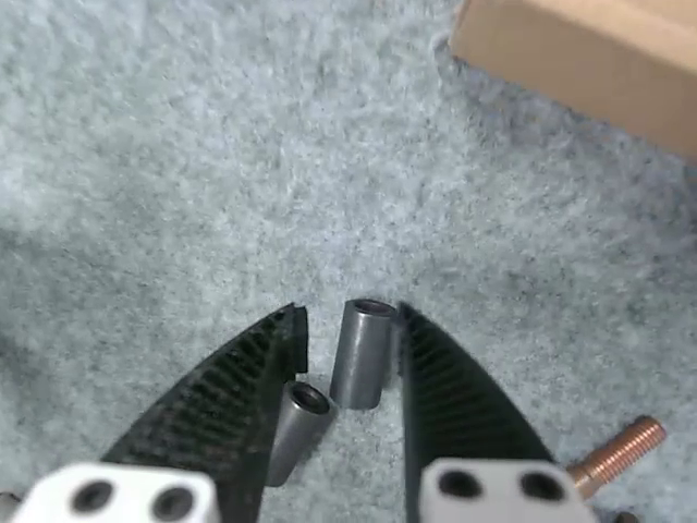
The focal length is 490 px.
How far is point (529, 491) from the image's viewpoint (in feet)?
0.253

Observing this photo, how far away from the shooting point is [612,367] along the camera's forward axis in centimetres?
15.9

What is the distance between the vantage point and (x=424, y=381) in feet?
0.340

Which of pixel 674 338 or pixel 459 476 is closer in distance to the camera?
pixel 459 476

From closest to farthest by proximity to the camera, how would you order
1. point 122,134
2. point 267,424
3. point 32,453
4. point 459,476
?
point 459,476
point 267,424
point 122,134
point 32,453

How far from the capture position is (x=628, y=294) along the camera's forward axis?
154 millimetres

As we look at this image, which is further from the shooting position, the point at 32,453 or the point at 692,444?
the point at 32,453

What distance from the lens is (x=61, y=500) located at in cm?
7.3

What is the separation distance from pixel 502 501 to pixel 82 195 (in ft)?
0.539

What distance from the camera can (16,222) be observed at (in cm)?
18.1

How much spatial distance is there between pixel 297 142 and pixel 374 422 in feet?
0.331

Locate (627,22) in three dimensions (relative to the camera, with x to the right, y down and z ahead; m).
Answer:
(0.049, -0.040, 0.085)

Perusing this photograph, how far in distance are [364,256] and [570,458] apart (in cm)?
9.7

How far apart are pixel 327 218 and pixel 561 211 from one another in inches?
2.87

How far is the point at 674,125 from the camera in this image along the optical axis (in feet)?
0.384

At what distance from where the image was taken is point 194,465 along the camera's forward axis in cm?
8.3

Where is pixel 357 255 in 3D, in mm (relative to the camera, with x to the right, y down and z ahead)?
(5, 0, 164)

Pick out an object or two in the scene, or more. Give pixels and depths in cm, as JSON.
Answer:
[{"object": "upright dark sleeve", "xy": [364, 355], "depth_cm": 15.7}, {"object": "copper bolt", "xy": [614, 457], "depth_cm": 15.8}]
